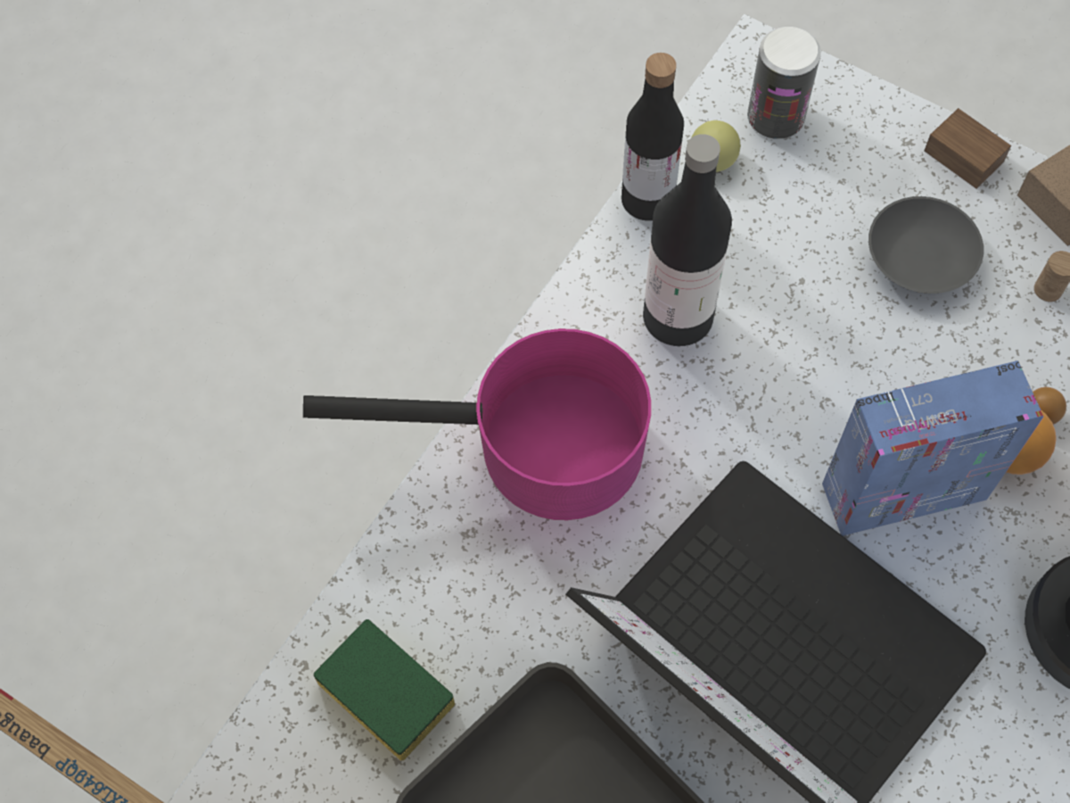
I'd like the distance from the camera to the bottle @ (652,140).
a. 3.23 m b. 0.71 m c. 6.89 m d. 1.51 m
d
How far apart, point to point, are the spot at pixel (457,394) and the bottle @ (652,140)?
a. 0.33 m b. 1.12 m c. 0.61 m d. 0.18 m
b
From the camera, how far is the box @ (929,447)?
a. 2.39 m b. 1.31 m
b
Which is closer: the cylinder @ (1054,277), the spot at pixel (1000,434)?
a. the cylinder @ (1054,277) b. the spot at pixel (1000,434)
b
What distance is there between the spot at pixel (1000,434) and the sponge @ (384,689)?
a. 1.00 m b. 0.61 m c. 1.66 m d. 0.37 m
b
